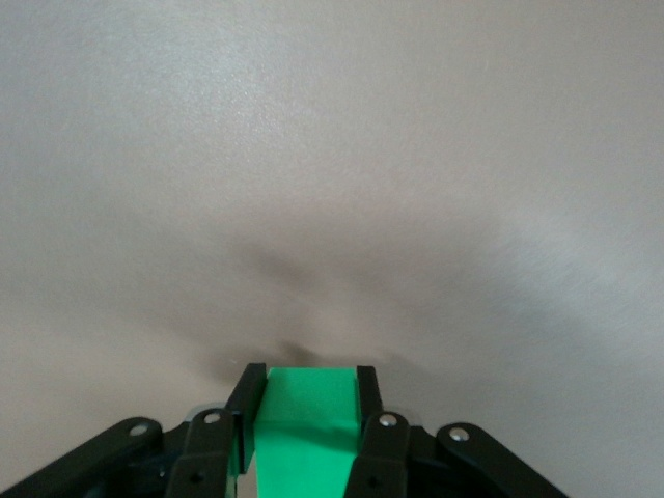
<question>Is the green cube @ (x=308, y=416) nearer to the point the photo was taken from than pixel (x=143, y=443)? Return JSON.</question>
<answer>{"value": false}</answer>
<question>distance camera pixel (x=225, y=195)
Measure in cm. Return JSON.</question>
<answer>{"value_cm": 17.8}</answer>
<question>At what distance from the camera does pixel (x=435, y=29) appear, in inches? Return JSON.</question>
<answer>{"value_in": 6.4}</answer>
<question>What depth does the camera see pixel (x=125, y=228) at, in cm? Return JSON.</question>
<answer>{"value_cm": 18.1}</answer>
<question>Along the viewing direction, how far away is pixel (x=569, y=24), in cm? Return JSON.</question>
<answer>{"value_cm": 16.2}</answer>
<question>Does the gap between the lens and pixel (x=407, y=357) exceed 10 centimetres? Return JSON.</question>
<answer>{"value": true}</answer>
